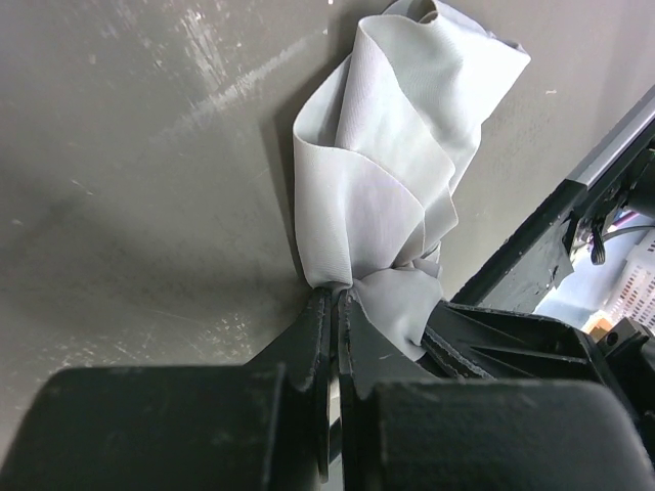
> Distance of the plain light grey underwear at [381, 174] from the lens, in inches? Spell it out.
Five inches
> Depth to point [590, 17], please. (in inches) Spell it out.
Seven inches
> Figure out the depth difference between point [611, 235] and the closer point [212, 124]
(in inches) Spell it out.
Eleven inches
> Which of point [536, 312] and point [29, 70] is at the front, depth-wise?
Point [29, 70]
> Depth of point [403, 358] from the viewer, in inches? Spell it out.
Three inches
